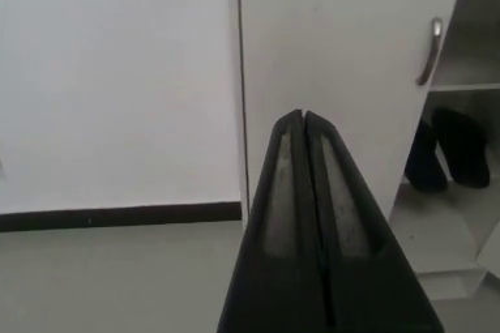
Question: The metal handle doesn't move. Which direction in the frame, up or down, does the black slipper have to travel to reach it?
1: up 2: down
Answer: 1

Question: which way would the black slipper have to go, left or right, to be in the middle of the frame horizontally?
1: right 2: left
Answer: 2

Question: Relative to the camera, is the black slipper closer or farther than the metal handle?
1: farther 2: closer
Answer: 1

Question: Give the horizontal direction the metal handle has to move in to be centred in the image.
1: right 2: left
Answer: 2

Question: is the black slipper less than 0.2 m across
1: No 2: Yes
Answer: 2

